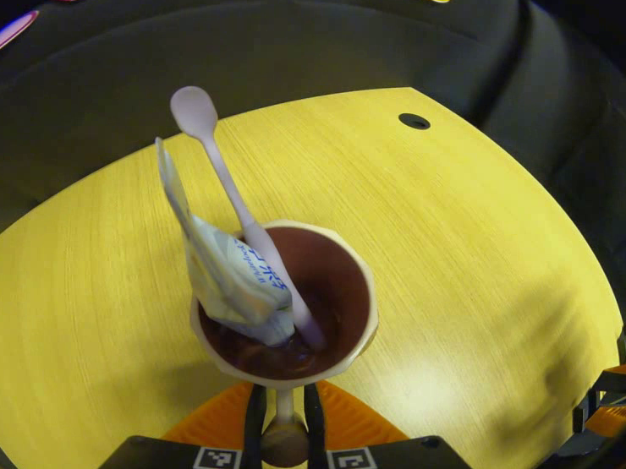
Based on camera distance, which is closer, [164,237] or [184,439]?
[184,439]

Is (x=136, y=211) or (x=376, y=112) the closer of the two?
(x=136, y=211)

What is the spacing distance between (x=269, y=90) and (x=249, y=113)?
0.057m

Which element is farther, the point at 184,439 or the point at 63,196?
the point at 63,196

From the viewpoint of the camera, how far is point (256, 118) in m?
0.382

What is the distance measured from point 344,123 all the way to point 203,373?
0.412 m

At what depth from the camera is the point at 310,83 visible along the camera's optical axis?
0.377 m

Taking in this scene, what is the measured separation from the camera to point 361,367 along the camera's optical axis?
205 millimetres

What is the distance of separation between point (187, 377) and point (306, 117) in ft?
1.366

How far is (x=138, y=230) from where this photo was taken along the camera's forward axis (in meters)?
0.262

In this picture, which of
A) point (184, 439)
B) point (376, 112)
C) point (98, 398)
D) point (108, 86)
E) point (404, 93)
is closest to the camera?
point (184, 439)

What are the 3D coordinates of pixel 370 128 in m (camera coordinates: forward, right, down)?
(0.389, 0.092, -0.190)

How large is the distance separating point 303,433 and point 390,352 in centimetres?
15.4

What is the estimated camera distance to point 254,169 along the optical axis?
32.1 cm

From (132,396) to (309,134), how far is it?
1.374ft

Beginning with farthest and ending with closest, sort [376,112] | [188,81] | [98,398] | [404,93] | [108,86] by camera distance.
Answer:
[404,93] > [376,112] > [188,81] > [108,86] > [98,398]

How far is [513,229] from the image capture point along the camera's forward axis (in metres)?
0.307

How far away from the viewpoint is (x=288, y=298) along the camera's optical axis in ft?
0.307

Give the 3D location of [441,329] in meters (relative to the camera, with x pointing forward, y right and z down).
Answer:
(0.228, 0.128, 0.101)

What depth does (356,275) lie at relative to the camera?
11.7 centimetres

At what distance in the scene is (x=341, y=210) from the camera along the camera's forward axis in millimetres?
293

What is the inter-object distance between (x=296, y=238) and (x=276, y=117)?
34.0 centimetres

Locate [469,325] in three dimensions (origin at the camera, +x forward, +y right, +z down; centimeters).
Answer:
(23.1, 16.4, 10.0)
